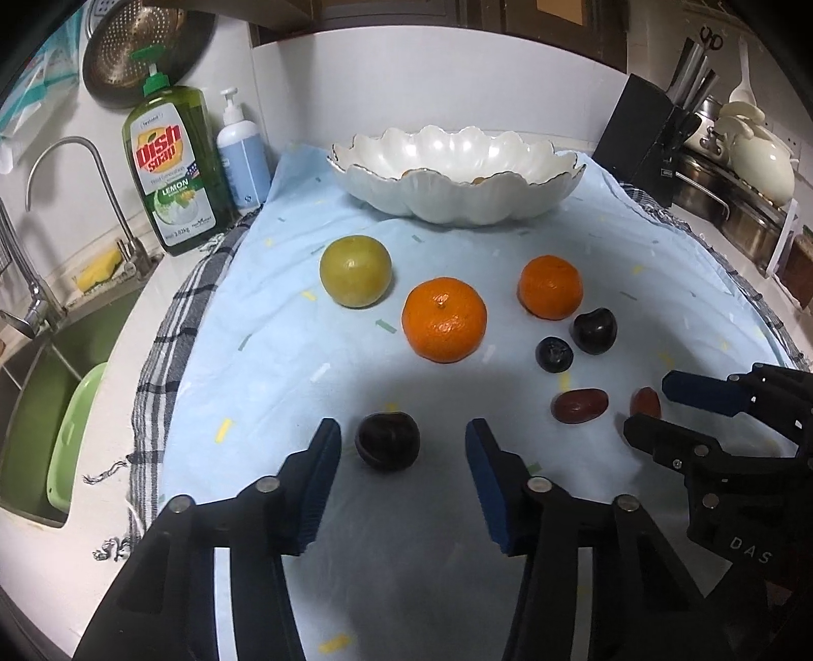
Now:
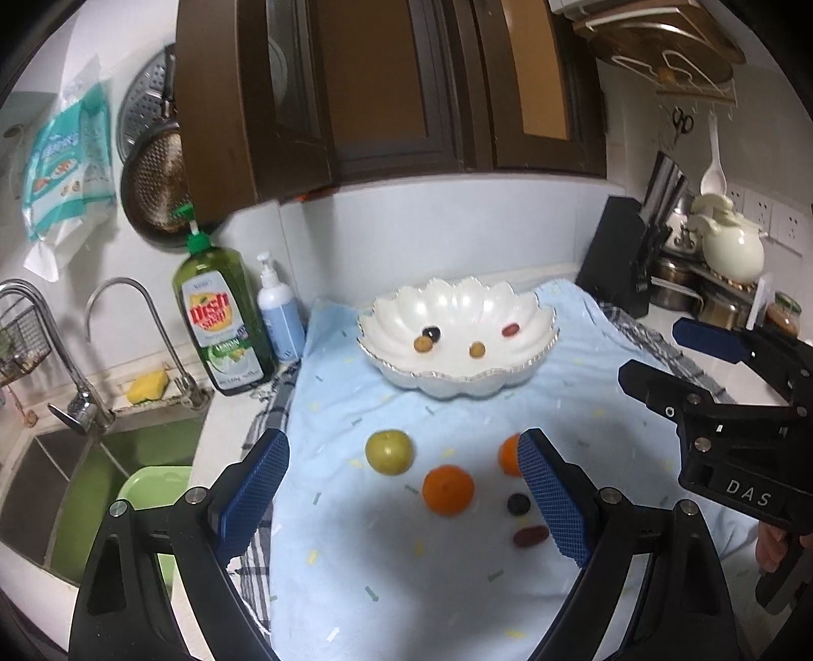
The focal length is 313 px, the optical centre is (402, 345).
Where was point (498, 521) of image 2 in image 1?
[522, 375]
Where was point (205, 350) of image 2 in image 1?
[150, 197]
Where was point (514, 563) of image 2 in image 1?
[556, 449]
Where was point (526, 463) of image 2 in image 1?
on the gripper
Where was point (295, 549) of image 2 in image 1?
[203, 418]
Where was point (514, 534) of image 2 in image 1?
[551, 401]
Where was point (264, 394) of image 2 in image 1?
[214, 243]
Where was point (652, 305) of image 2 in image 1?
[674, 203]
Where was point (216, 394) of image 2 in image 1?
[164, 257]
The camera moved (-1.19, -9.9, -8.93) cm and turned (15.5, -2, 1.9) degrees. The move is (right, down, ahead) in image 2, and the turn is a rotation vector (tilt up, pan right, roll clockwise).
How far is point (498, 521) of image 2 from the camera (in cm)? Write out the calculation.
Match in image 1: (522, 375)
Lens distortion: too large to triangulate
Estimated depth ≈ 23.8 cm
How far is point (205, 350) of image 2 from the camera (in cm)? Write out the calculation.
Match in image 1: (150, 197)
Lens distortion: too large to triangulate
Estimated depth ≈ 38.8 cm
